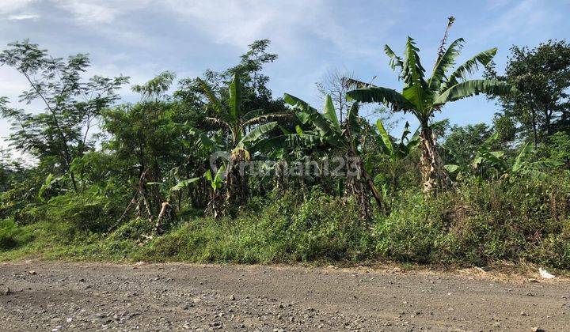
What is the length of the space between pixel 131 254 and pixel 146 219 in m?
2.34

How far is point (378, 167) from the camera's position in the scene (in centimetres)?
1483

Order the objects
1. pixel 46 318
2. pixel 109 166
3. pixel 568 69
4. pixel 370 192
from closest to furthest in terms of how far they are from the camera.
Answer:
1. pixel 46 318
2. pixel 370 192
3. pixel 109 166
4. pixel 568 69

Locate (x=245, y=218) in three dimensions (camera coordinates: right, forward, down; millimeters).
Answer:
(-1048, 9977, 1381)

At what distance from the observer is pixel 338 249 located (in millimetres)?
7758

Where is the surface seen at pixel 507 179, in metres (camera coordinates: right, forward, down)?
(5.14, 8.81, 0.30)

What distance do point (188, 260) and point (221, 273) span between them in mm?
1725

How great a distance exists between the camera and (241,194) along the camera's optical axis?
1148cm

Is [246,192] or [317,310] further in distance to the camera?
[246,192]

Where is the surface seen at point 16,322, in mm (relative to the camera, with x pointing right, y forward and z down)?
(-3314, 4691, 1938)

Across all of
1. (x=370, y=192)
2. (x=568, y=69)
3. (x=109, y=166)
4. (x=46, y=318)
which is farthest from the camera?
(x=568, y=69)

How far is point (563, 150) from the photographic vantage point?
48.3 ft

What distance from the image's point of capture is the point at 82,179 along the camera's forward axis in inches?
553

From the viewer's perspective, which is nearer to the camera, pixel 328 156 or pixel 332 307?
pixel 332 307

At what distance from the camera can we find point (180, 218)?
1200cm

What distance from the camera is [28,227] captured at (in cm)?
1370

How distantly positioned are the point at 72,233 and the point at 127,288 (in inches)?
270

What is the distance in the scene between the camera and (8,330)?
444cm

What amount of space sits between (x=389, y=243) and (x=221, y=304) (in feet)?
12.0

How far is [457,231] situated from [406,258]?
1071mm

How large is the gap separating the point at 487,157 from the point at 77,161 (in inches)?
517

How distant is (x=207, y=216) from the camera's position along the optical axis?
11.4 metres

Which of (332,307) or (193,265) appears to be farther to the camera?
(193,265)
